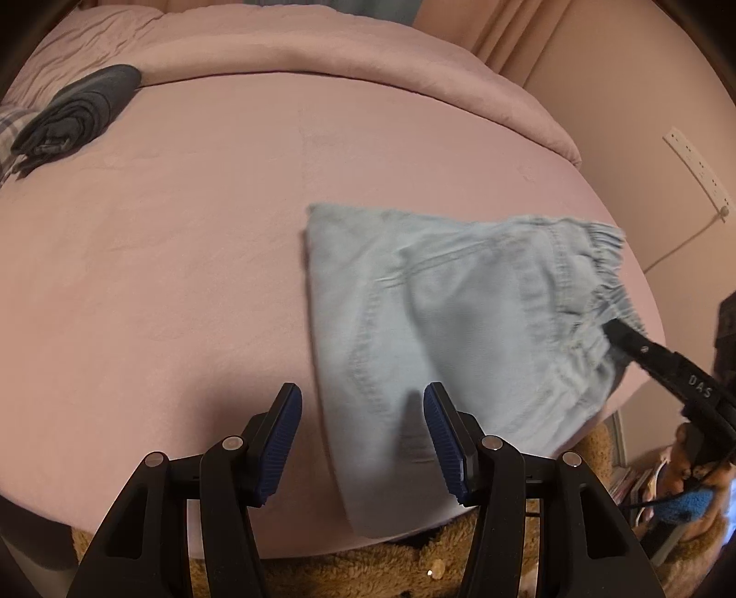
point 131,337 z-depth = 5.6in
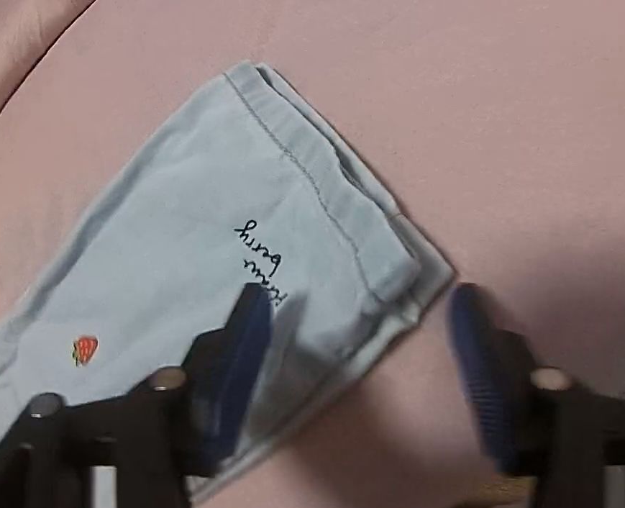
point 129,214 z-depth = 8.2in
